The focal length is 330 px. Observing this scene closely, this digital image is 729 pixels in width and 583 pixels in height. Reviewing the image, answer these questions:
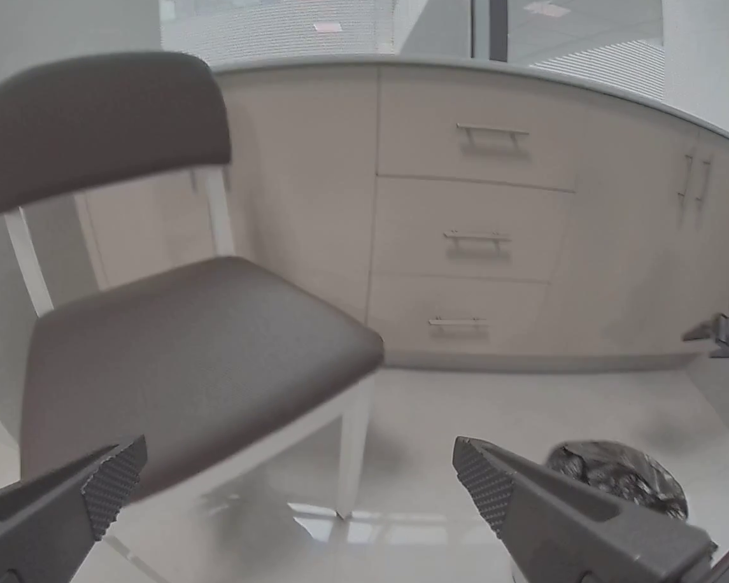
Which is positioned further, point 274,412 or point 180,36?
point 180,36

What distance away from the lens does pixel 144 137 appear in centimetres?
38.3

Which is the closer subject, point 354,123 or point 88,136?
point 88,136

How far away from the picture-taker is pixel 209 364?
298 millimetres

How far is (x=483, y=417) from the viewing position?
837 mm

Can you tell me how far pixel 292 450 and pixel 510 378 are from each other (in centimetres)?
66.9

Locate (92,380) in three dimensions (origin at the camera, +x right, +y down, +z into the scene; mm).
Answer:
(-265, 94, 251)

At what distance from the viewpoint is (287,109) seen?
591mm

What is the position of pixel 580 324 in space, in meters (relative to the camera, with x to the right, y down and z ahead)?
(0.598, 0.092, 0.851)

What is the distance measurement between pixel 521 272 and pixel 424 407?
41.5 centimetres

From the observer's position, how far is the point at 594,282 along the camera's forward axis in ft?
2.588

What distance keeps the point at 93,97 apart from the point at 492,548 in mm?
1012

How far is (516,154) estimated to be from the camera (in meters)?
0.643

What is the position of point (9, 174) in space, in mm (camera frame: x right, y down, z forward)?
(-449, -155, 254)

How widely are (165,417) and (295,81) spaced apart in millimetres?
618

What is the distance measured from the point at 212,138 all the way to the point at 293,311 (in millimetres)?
323

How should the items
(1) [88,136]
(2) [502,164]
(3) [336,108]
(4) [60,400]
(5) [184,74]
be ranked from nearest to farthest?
(4) [60,400] < (1) [88,136] < (5) [184,74] < (3) [336,108] < (2) [502,164]

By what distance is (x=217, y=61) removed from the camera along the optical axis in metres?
0.977

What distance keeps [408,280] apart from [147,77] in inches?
25.95

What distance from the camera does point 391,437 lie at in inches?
30.11

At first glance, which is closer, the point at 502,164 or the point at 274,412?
the point at 274,412

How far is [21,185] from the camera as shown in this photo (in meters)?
0.272

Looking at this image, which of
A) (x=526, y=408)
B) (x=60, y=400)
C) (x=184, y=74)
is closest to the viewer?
(x=60, y=400)
